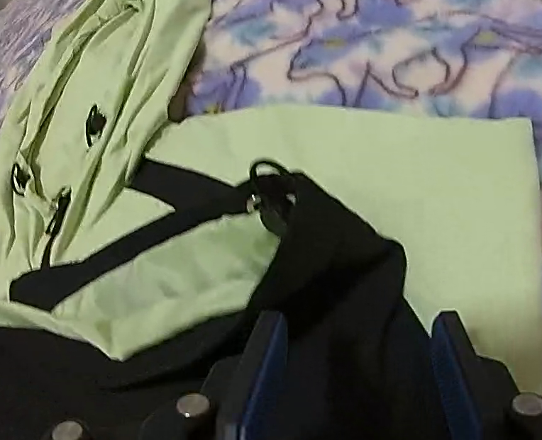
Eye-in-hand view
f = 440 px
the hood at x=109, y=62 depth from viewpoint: 35 centimetres
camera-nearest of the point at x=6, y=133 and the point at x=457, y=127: the point at x=457, y=127
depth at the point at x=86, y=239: 28 centimetres
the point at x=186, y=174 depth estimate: 26 centimetres
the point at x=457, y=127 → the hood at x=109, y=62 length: 30 centimetres
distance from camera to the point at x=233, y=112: 27 centimetres
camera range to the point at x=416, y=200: 18 centimetres
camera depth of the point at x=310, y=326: 17 centimetres
